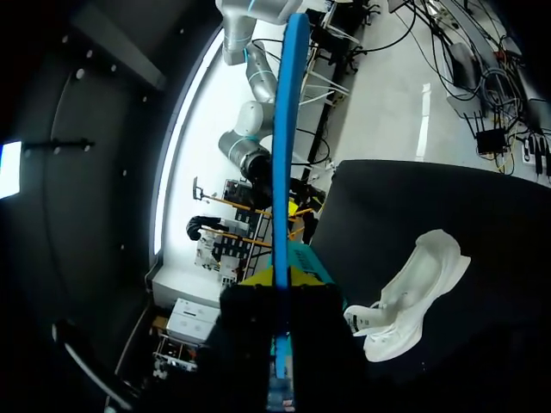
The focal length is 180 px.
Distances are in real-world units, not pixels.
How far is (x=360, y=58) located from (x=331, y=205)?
3.06 metres

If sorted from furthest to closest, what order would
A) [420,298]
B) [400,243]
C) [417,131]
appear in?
[417,131] → [400,243] → [420,298]

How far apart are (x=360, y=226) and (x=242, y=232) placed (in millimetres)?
2680

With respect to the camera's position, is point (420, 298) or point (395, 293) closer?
point (420, 298)

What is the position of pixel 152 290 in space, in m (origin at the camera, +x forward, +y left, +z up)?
(2.799, 2.682, -1.862)

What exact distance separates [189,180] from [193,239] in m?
1.15

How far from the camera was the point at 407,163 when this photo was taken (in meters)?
0.36

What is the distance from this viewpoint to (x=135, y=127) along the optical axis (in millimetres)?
2169

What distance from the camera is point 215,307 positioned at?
3.01 m

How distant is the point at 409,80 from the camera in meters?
1.11

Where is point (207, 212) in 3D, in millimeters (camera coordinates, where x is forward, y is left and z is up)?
(3182, 1331, -196)

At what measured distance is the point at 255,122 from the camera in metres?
0.46

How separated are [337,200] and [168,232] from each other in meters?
3.64

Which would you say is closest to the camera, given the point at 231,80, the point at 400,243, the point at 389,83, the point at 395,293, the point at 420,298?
the point at 420,298

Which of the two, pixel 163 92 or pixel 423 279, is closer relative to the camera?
pixel 423 279

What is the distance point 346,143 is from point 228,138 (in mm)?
2109

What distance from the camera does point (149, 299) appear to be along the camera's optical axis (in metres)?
2.72

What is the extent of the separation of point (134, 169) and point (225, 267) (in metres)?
2.53

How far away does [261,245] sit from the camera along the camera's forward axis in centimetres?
316.8

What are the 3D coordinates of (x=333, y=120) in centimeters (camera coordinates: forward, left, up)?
(281.4, -92.9, 140.7)

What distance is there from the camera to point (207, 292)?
3.26 metres

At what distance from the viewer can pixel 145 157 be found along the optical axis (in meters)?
2.49

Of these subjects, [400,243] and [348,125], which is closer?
[400,243]
